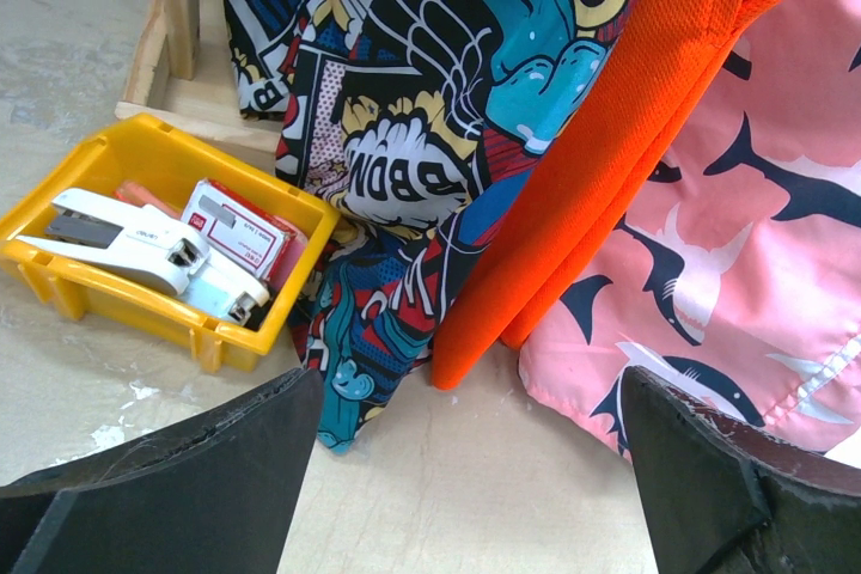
Estimate how much forward motion is left before the fingertips draw level with the yellow bin near (x=138, y=288). [centimeters] 11.4 centimetres
teleop check: sideways distance from claw to the yellow bin near (x=138, y=288)? [centimeters] left: 19.5 centimetres
